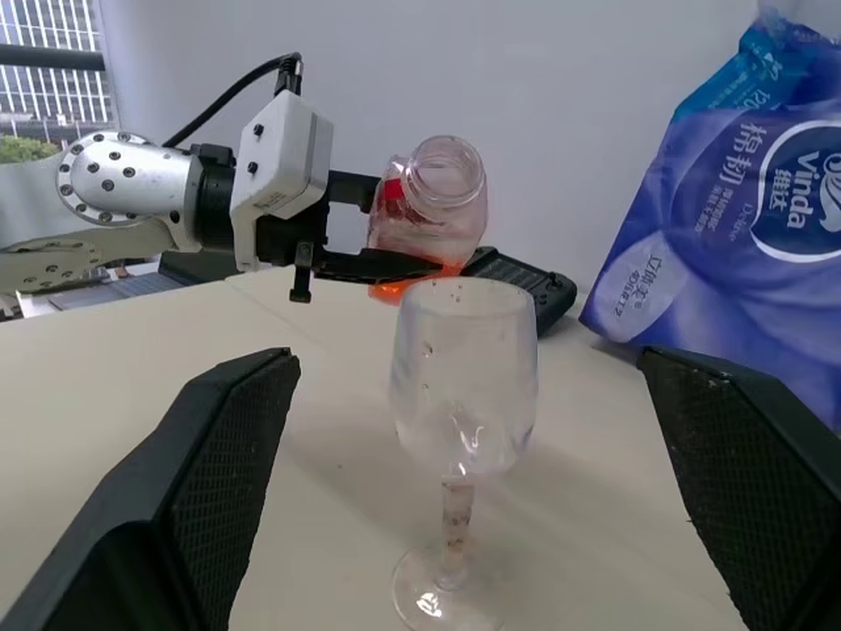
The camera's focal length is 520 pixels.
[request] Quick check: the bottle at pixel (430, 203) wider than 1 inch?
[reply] Yes
